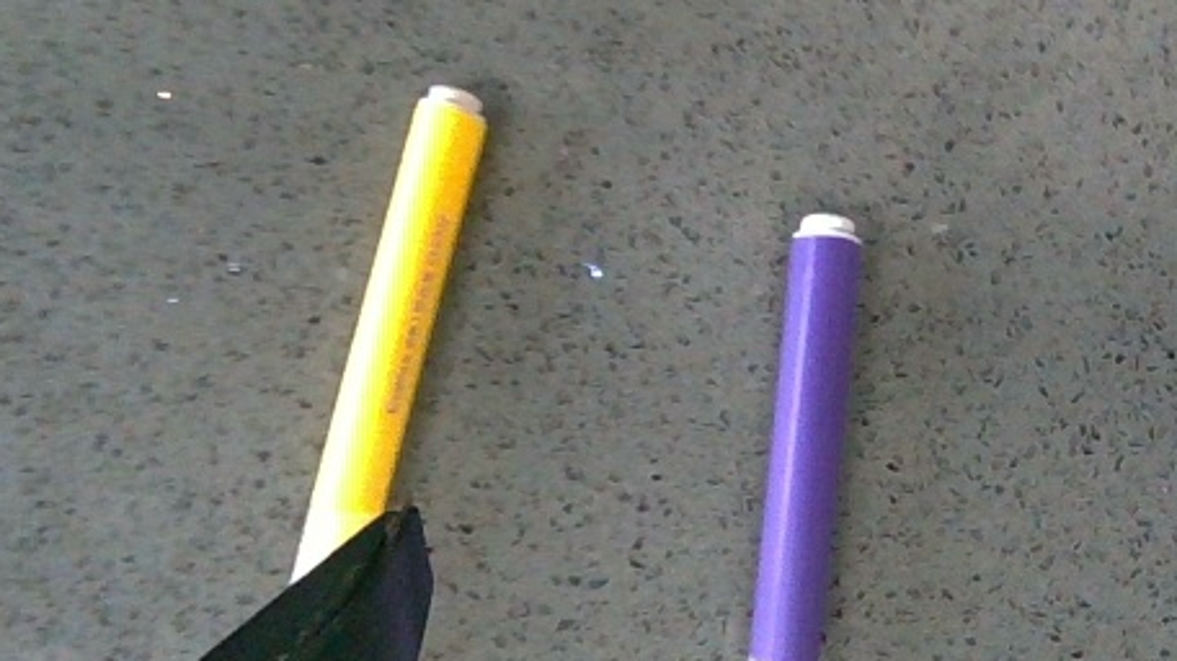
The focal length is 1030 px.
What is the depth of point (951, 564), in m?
0.228
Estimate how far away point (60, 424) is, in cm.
23.8
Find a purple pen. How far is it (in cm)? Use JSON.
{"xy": [809, 466], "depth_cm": 22.3}
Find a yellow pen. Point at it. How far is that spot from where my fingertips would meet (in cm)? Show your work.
Where the fingertips would meet: at (822, 541), depth ≈ 10.2 cm
Yellow pen: at (401, 313), depth ≈ 22.7 cm
Forward = object depth − fingertip depth = 22.7 − 10.2 = 12.5 cm
Right of the fingertips ≈ -8.2 cm
Down from the fingertips ≈ -2.4 cm
Total distance = √(forward² + right² + down²) = √(12.5² + (-8.2)² + (-2.4)²) = 15.1 cm
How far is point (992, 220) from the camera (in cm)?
23.8
